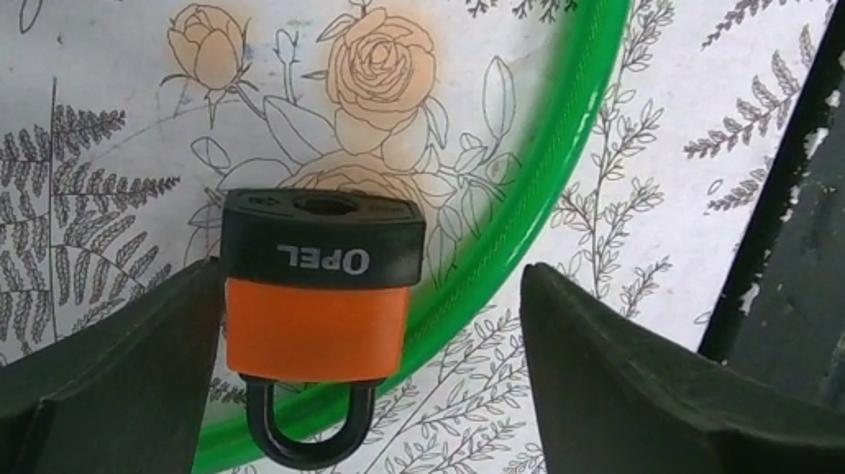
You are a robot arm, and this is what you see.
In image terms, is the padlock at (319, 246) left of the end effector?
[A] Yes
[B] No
A
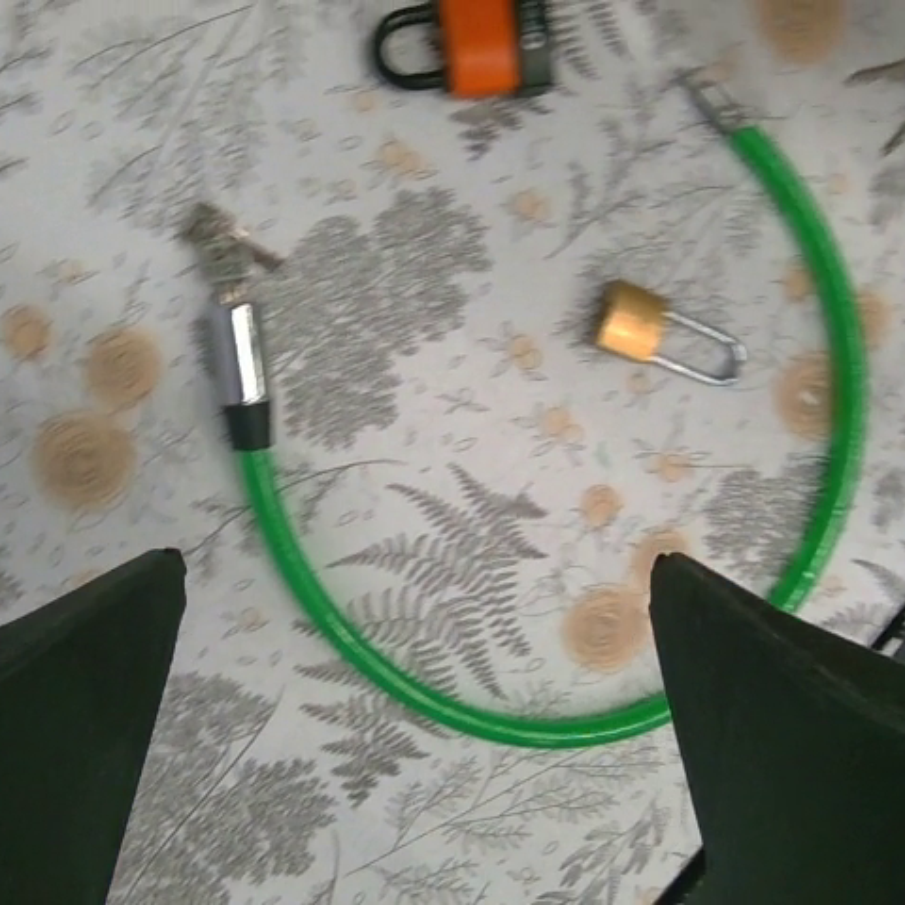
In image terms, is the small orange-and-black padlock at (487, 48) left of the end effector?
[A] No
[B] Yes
A
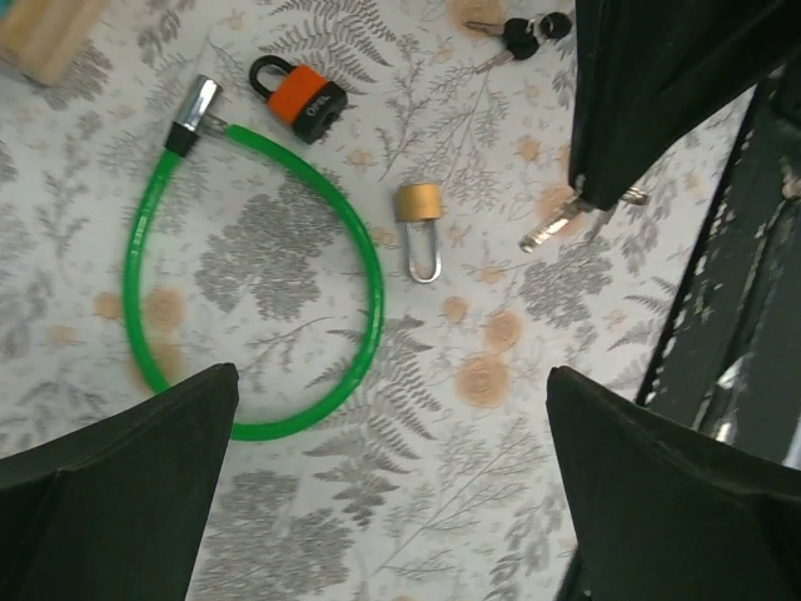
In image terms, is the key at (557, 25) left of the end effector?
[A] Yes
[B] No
B
